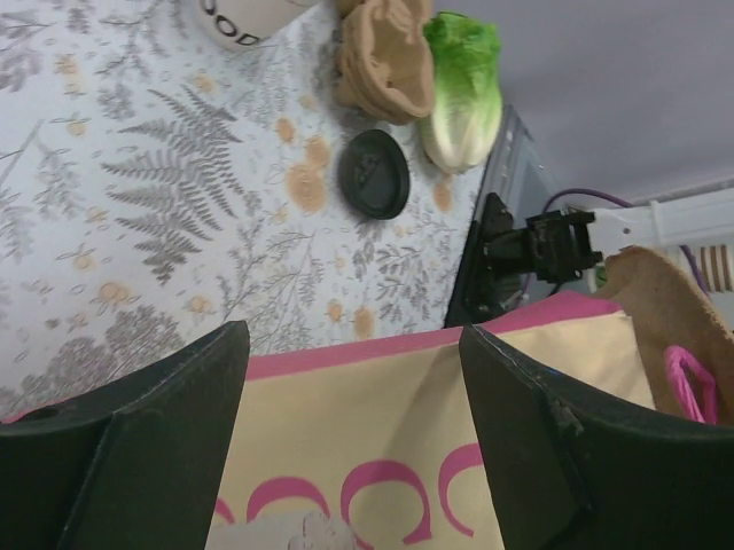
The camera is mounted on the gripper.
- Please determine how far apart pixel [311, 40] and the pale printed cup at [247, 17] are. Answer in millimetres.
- 126 millimetres
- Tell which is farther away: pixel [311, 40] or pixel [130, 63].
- pixel [311, 40]
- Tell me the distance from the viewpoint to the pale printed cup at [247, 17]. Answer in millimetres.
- 340 millimetres
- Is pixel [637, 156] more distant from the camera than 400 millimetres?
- yes
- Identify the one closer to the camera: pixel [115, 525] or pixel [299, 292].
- pixel [115, 525]
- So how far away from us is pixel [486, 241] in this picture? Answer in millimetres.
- 619 millimetres
